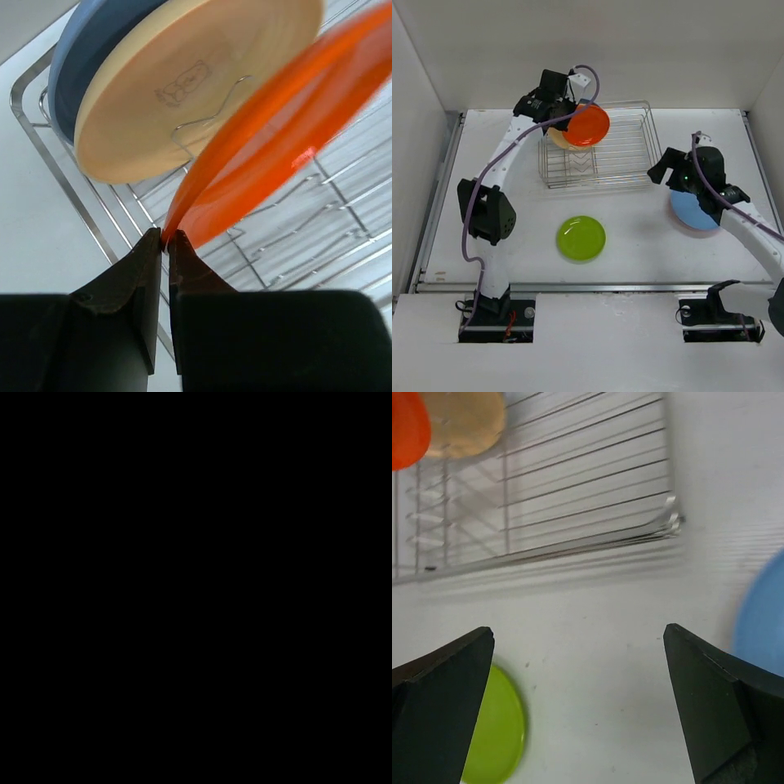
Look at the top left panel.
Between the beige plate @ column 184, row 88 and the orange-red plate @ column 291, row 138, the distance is 3.6 in.
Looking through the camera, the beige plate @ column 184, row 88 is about 9.5 in away.
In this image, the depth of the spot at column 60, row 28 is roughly 14.7 in.
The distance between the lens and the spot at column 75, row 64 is 6.8 in.
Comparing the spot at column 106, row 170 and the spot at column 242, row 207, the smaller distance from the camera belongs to the spot at column 242, row 207.
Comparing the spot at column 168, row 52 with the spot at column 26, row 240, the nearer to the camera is the spot at column 168, row 52.
